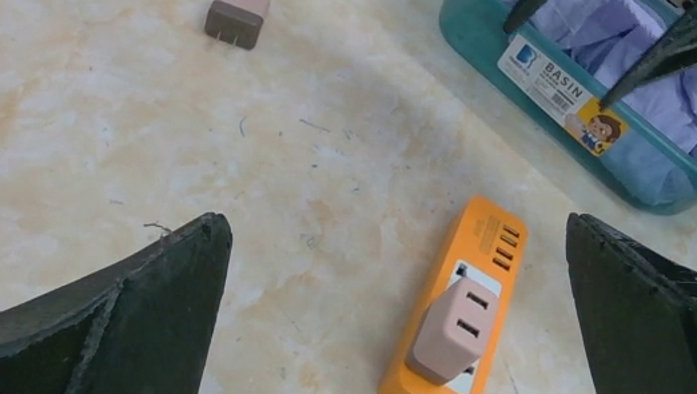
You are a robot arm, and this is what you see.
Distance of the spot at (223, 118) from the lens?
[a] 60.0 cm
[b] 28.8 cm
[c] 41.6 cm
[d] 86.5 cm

c

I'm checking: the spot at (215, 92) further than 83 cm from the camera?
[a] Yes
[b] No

b

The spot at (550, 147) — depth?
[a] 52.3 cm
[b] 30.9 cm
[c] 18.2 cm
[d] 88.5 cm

a

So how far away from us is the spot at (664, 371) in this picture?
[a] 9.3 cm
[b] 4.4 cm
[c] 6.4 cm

a

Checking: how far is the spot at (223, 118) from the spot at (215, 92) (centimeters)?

2.4 cm

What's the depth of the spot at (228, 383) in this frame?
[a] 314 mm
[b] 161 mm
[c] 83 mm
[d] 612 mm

a

